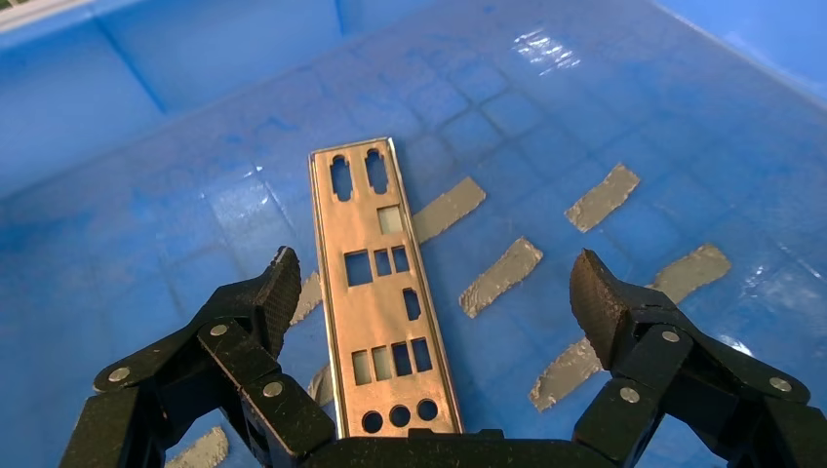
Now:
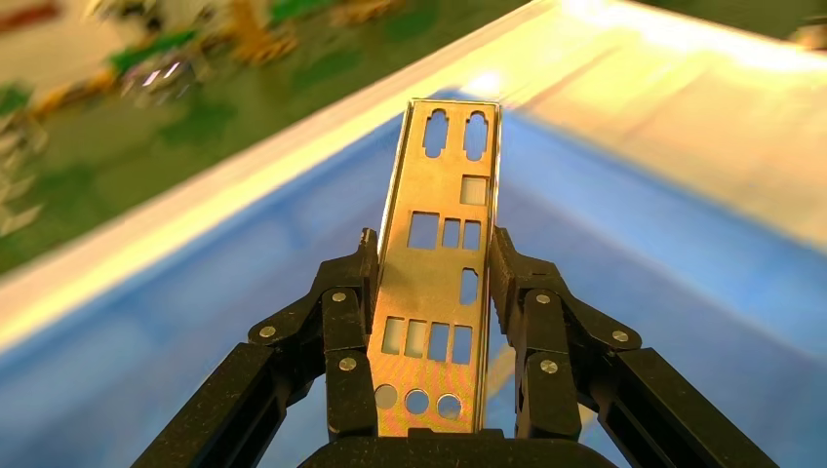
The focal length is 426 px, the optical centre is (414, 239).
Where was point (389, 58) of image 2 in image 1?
out of view
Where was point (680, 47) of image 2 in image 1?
out of view
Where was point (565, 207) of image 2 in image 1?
[701, 31]
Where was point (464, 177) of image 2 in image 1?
moved
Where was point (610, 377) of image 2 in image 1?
on the gripper
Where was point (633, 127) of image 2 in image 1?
out of view
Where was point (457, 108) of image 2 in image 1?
moved
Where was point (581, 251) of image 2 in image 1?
[717, 86]
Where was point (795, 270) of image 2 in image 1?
out of view
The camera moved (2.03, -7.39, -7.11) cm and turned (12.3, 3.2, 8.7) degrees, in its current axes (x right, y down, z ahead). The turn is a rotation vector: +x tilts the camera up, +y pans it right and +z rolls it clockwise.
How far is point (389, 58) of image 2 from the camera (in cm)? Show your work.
Same point in image 1: out of view, so can't triangulate
Depth: about 217.5 cm
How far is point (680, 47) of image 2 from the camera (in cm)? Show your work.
Same point in image 1: out of view, so can't triangulate
Depth: about 56.4 cm
